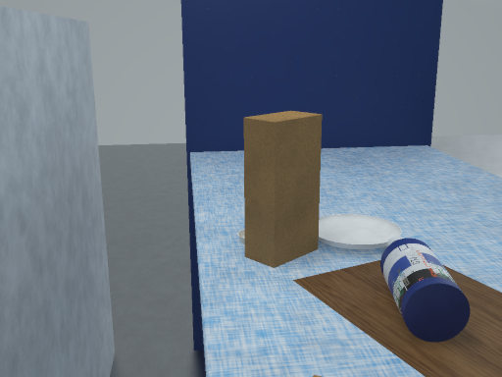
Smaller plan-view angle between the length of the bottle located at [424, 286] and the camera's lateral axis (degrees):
88 deg
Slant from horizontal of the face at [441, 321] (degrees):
90 deg
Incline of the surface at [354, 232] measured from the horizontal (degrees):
0 deg
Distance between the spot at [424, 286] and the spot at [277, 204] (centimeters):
24.5 centimeters
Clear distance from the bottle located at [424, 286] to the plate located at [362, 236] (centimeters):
5.0 centimeters
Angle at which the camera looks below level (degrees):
15 deg
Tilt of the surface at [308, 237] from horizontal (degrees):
90 deg
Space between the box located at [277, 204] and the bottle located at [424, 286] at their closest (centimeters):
11.3 centimeters
